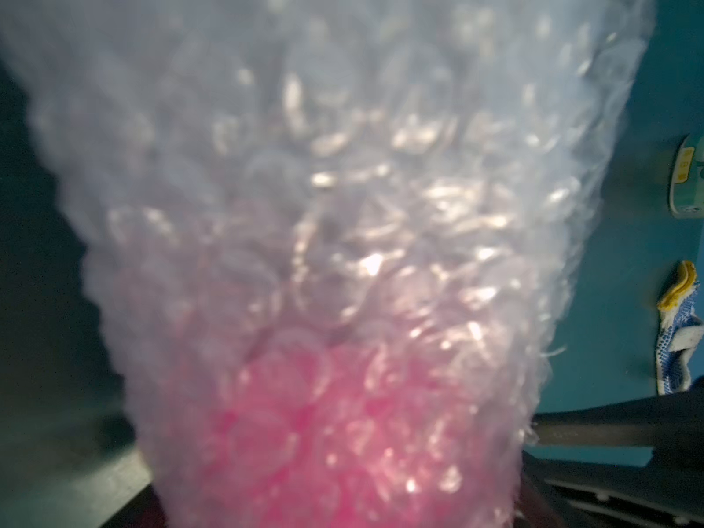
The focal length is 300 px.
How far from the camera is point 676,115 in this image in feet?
0.910

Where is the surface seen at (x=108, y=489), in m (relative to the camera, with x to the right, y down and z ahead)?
(-0.081, 0.070, 0.095)

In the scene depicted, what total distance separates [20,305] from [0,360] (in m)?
0.015

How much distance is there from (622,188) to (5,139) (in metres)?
0.357

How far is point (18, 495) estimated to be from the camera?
8.5 centimetres

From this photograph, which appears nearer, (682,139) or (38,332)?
(38,332)

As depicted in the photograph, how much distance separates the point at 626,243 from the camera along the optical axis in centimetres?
26.8

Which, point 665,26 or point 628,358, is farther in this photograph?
point 628,358

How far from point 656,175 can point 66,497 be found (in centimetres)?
44.0

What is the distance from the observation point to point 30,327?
0.081 metres

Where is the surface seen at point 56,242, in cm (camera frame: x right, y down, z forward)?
(-8.2, -0.6, 8.1)

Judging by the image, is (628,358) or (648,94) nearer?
(648,94)

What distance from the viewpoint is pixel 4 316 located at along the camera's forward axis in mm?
78

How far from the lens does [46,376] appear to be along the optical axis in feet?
0.275

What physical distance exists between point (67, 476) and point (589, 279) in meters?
0.326

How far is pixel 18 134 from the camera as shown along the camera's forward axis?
2.94 inches

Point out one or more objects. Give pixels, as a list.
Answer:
- bubble wrap (318, 205)

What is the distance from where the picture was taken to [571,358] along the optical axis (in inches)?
9.84
